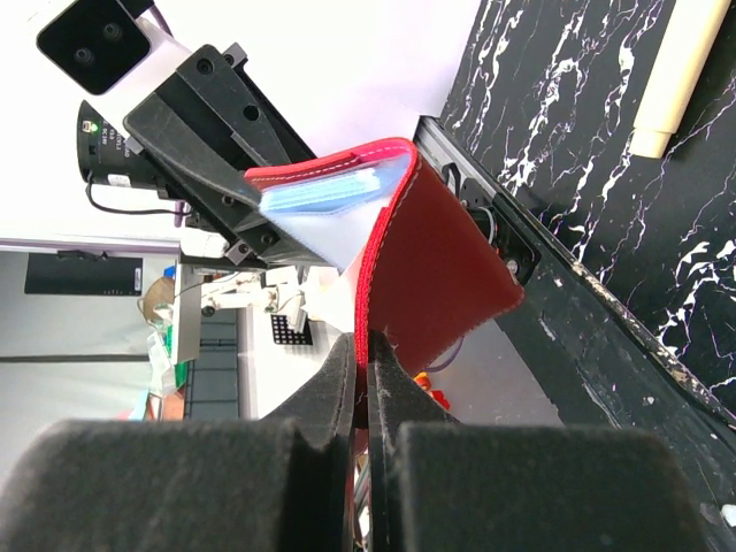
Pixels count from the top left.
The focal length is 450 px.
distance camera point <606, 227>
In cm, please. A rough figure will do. 42 cm
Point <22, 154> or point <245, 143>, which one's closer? point <245, 143>
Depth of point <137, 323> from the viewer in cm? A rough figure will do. 321 cm
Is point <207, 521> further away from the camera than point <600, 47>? no
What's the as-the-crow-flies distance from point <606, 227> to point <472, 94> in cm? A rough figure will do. 33 cm
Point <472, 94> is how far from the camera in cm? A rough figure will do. 66 cm
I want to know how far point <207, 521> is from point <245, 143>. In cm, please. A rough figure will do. 21 cm
